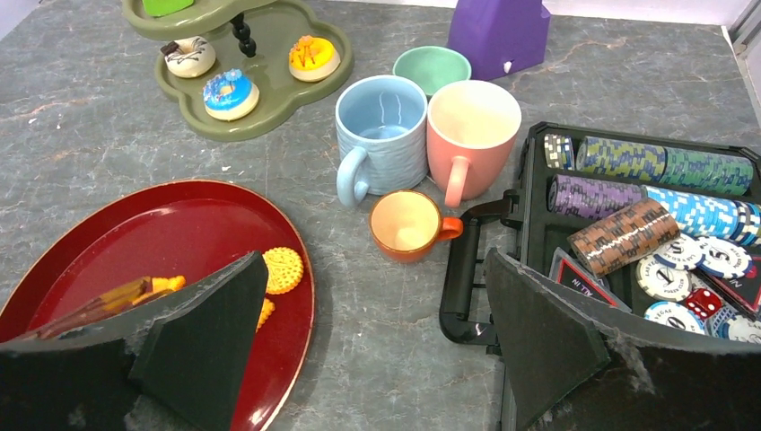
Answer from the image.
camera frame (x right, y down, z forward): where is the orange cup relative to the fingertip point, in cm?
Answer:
2.8, -0.9, 20.0
